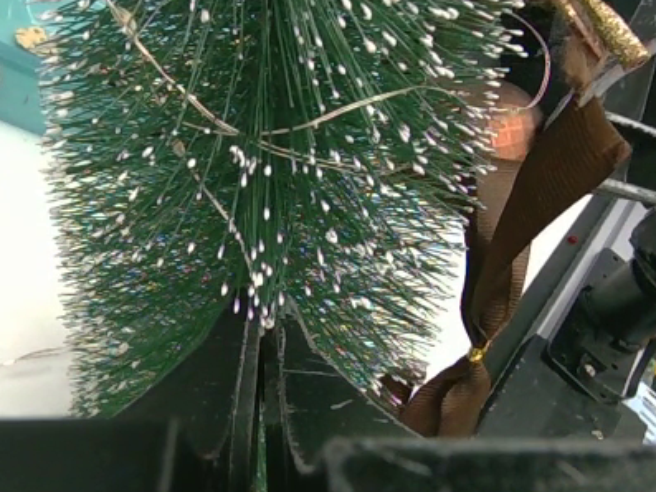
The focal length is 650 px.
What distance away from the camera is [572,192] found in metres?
0.147

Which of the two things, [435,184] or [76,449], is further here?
[435,184]

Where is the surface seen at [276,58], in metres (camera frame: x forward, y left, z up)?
(0.108, 0.009, 0.032)

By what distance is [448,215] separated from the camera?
0.137m

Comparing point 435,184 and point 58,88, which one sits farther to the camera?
point 435,184

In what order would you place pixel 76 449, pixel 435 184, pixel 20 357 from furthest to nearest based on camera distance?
pixel 20 357
pixel 435 184
pixel 76 449

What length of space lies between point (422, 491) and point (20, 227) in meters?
0.412

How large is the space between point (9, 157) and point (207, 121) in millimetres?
362

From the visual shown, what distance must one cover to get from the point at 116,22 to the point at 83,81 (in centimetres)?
1.3

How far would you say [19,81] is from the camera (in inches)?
15.45

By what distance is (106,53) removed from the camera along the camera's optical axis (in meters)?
0.107

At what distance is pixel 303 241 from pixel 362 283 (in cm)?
1.8

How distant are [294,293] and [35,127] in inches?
14.41

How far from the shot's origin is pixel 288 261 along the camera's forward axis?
0.131 metres

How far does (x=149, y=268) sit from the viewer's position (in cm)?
13.1

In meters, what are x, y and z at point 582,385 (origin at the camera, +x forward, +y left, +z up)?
(0.544, -0.203, -0.112)

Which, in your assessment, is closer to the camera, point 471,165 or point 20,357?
point 471,165

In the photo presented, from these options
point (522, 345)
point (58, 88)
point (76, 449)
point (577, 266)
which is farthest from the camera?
point (577, 266)

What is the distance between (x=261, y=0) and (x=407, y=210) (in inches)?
2.06

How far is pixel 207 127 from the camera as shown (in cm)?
11.4

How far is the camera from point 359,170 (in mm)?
123

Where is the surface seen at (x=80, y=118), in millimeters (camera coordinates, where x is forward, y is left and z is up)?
(114, 45, 24)

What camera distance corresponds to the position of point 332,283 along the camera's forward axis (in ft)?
0.449
